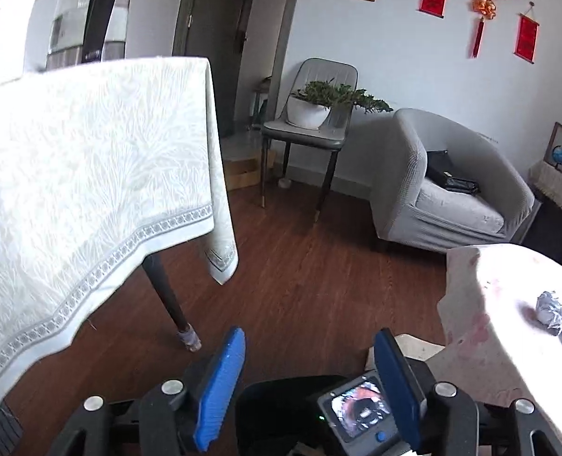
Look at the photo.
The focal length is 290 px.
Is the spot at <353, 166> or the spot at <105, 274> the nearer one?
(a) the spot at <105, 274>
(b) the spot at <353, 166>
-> a
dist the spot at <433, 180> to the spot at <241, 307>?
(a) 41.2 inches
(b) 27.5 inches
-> a
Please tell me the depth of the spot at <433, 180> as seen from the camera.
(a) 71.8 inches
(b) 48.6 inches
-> b
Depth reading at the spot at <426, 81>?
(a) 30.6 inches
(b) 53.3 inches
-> b
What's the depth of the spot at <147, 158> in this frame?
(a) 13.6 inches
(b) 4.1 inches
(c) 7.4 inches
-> a
